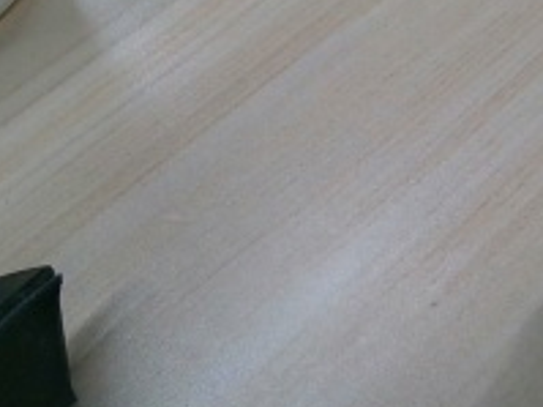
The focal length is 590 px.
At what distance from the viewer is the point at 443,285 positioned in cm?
10.5

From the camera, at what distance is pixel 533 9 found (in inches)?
5.45

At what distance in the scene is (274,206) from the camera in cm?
11.5

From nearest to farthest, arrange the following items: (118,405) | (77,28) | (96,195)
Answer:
(118,405)
(96,195)
(77,28)

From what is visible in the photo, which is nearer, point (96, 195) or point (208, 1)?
point (96, 195)

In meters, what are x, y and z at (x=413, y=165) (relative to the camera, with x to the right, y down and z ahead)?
(0.028, -0.008, 0.118)

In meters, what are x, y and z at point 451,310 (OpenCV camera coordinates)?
(0.032, 0.019, 0.103)

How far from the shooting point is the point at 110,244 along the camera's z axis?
112 millimetres

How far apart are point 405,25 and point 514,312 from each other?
70mm

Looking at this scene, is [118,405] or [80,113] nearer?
[118,405]

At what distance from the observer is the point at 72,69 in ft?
0.44

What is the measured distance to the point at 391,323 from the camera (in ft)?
0.34

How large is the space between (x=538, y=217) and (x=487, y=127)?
0.073 feet

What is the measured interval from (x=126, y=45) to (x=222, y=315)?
0.224ft

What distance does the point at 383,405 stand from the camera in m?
0.10

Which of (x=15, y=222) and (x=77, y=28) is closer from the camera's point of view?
(x=15, y=222)

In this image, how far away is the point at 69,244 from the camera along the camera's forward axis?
0.11m

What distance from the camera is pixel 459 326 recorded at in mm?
101

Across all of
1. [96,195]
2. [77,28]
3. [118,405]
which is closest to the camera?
[118,405]

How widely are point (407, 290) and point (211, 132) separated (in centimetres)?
5.1

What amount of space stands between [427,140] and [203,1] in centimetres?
6.3

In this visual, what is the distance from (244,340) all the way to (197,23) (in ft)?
0.25

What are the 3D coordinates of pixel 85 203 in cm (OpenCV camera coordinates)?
(-3.6, 0.0, 11.6)
